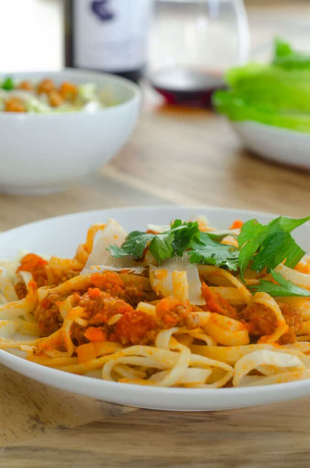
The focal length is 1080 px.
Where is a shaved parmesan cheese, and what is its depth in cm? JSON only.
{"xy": [124, 266], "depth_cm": 59.2}
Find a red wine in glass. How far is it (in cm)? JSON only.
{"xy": [186, 85], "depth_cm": 122.0}
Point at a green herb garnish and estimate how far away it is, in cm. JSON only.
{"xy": [158, 241], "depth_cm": 57.1}
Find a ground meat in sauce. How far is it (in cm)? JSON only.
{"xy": [269, 321], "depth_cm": 55.0}
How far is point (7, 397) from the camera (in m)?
0.558
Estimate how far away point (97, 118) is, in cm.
84.7
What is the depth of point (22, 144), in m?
0.823
